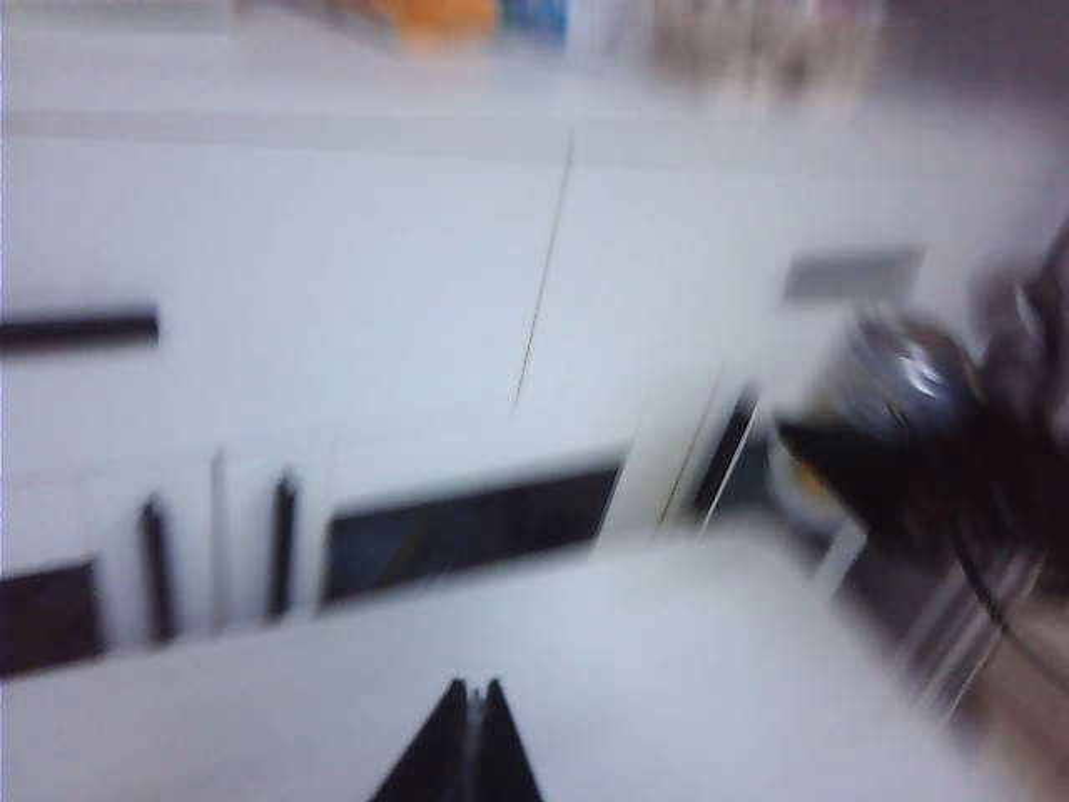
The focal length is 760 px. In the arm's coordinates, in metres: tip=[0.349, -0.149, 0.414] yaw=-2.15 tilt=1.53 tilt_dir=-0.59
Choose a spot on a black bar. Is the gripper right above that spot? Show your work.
Black bar: pixel (84, 329)
Going straight down, the gripper lands: below the picture
Gap right in the picture ≈ -0.195 m
Gap up in the picture ≈ 0.264 m
Picture right, in the arm's axes = (cos(yaw), sin(yaw)) = (cos(-2.15), sin(-2.15)) = (-0.547, -0.837)
Picture up, in the arm's axes = (-sin(yaw), cos(yaw)) = (0.837, -0.547)
Move = gap right × picture right + gap up × picture up = -0.195 × (-0.547, -0.837) + 0.264 × (0.837, -0.547) = (0.328, 0.019) m
New position = tip + move = (0.349, -0.149) + (0.328, 0.019) = (0.677, -0.130) m
Distance to move = √(0.328² + 0.019²) = 0.329 m
Lined up (within 0.02 m)? 0.329 ≥ 0.02, so no
